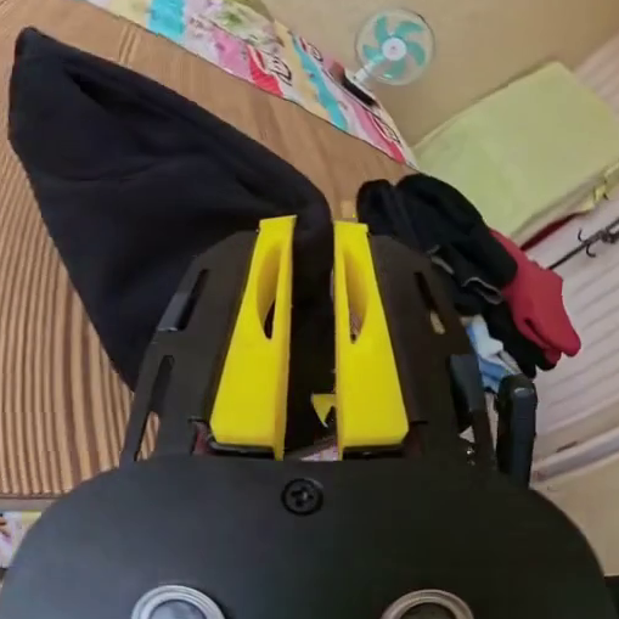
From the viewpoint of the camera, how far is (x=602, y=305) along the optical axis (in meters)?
2.015

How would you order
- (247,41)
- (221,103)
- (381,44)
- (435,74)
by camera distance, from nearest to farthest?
1. (221,103)
2. (247,41)
3. (381,44)
4. (435,74)

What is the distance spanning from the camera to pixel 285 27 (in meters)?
1.363

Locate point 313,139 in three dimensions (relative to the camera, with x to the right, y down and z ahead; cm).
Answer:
(0.8, -46.0, 85.6)

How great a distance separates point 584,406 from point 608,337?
54.0 cm

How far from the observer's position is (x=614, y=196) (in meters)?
1.903

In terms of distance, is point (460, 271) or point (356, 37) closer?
point (460, 271)

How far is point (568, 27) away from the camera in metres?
1.561

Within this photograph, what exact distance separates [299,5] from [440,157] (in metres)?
1.535

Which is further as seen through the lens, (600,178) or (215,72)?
(600,178)

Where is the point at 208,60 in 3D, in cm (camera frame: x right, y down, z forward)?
(-27.3, -62.6, 70.5)

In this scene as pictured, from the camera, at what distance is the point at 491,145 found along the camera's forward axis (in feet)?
6.810

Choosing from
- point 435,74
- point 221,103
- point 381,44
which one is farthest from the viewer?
point 435,74

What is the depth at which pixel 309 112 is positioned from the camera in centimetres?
95.9

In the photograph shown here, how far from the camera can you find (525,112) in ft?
6.349

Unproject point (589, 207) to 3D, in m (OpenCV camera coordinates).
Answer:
(2.078, -0.636, 1.950)

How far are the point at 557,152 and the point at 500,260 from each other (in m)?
2.013

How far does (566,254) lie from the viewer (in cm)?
217.9

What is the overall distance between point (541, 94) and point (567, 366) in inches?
82.14

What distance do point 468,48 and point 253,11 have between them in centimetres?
158.8

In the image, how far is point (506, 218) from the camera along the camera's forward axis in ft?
6.738

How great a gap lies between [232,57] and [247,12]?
0.417 m
